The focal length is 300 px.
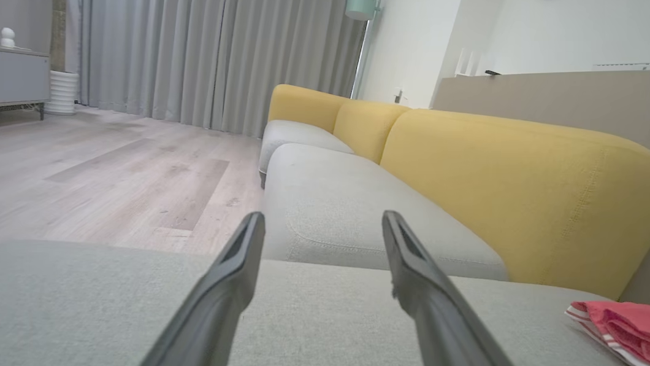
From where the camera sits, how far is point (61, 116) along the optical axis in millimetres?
2469

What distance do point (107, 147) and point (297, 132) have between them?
1.266m

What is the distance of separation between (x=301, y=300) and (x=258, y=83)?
342.8 centimetres

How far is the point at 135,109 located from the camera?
325.4 cm

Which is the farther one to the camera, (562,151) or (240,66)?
(240,66)

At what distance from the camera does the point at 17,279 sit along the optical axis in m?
0.272

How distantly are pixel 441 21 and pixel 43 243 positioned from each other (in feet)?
7.200

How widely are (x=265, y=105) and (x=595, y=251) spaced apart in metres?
3.303

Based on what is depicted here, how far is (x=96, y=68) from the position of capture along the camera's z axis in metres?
3.077

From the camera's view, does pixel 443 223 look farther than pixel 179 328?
Yes

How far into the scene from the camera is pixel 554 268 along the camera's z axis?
674mm

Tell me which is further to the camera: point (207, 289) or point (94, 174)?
point (94, 174)

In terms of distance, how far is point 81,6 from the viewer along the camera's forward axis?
9.546ft

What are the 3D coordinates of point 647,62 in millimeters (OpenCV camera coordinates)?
(1125, -423, 1009)

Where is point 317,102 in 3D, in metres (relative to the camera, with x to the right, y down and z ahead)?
(-0.066, -0.733, 2.754)

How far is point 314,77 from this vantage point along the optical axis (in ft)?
11.569

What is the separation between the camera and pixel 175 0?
3.066m

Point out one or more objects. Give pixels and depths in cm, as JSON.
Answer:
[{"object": "mint lamp shade", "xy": [362, 2], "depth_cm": 289.3}, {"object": "yellow backrest", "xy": [511, 184], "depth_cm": 80.3}]
